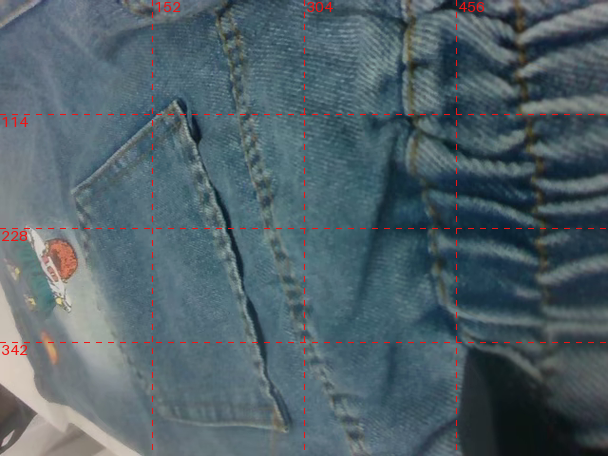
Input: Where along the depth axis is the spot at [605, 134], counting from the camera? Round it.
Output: 4 inches
